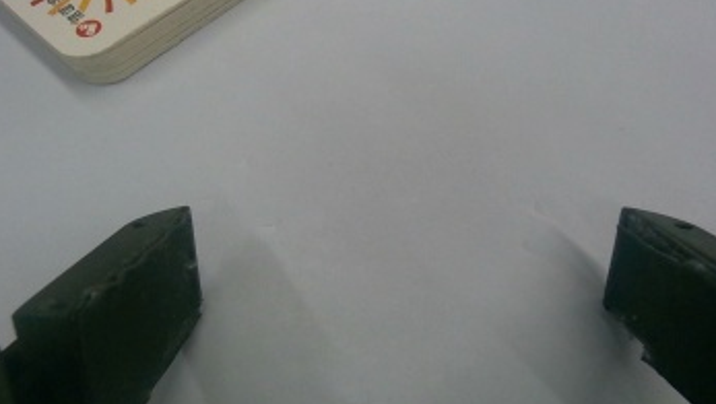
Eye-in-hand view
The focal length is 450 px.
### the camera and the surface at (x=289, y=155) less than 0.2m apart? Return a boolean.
true

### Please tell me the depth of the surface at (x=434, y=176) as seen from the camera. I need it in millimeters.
113mm

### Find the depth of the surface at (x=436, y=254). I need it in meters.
0.103m

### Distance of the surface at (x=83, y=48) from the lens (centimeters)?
11.8cm

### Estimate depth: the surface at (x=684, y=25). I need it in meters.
0.137m

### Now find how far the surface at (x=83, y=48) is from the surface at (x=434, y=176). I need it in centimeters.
9.8cm

